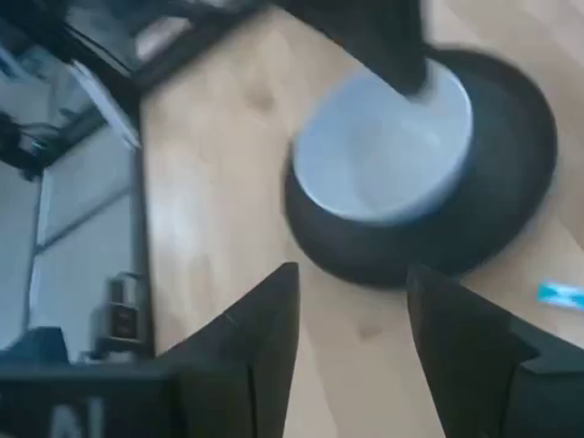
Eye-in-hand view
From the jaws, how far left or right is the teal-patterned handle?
It comes to 16.2 centimeters right.
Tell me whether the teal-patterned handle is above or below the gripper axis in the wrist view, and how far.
9.6 centimeters down.
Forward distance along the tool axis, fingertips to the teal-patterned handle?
That'd be 15.0 centimeters.
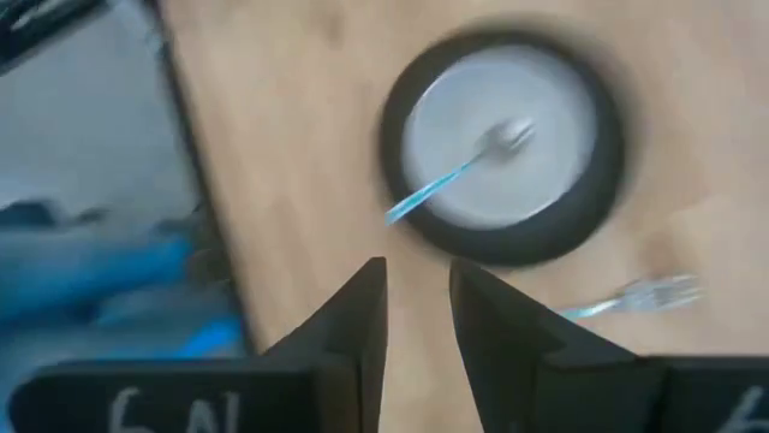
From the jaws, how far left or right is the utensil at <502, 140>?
It comes to 11.2 centimeters right.
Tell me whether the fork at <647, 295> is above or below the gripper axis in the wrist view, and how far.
14.5 centimeters down.
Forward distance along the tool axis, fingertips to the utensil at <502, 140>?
That'd be 31.3 centimeters.
